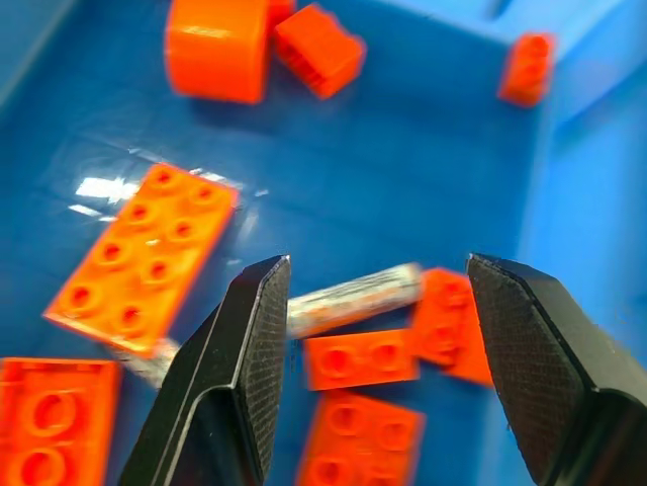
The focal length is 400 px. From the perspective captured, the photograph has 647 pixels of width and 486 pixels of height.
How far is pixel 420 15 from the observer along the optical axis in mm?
190

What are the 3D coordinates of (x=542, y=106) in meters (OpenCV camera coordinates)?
(0.102, -0.062, 0.181)

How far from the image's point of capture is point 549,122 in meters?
0.176

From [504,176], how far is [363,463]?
0.419ft

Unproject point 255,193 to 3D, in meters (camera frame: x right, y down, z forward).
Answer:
(-0.025, -0.019, 0.156)

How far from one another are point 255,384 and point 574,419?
0.167ft

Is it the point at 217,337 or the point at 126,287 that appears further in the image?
the point at 126,287

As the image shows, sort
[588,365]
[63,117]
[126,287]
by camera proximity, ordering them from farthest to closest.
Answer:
[63,117]
[126,287]
[588,365]

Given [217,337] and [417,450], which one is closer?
[217,337]

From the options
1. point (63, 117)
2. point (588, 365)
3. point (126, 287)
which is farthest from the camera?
point (63, 117)

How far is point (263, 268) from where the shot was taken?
0.293 feet

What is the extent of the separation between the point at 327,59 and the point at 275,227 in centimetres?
7.3

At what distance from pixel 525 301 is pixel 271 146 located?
0.388ft

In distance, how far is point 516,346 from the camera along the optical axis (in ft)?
0.255

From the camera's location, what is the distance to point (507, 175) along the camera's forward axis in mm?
173

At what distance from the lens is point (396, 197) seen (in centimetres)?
16.4

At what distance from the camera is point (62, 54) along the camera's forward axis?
16.3 centimetres

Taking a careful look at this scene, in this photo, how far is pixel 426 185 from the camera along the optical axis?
0.550 feet

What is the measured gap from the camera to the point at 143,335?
118mm

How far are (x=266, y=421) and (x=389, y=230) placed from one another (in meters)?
0.102

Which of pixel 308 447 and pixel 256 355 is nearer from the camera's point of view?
pixel 256 355

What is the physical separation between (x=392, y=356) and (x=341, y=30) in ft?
0.437

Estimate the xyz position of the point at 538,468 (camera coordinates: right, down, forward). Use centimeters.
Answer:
(3.9, 4.0, 7.0)
